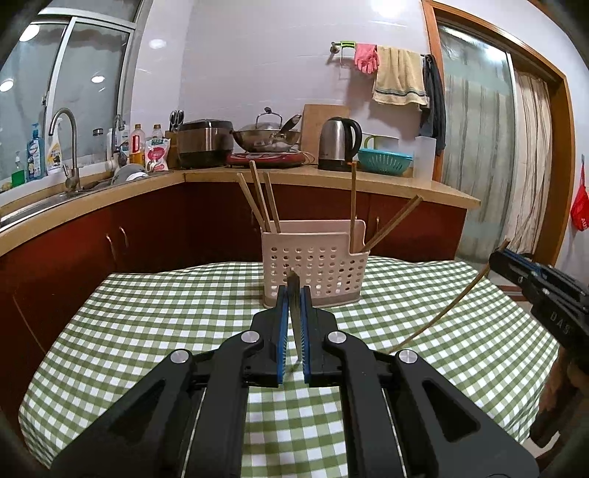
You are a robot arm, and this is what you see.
**Question:** What's the z-distance of the spot at pixel (453, 86) from the camera? No need to be exact. Write numbers in words.
**Answer:** One hundred three centimetres.

**Question:** What's the z-distance of the spot at pixel (164, 349) from the camera? No need to be exact. Write numbers in words.
**Answer:** Twenty-seven centimetres.

**Question:** What's the z-distance of the spot at pixel (265, 416) from the camera? No need to be exact. Write numbers in words.
**Answer:** Twenty centimetres.

**Question:** What's the z-distance of the spot at pixel (453, 127) from the camera? No need to be exact. Write numbers in words.
**Answer:** One hundred fifteen centimetres.

**Question:** What's the z-distance of the spot at pixel (310, 199) from the camera? No need to be exact. Write numbers in words.
**Answer:** Seventy-five centimetres.

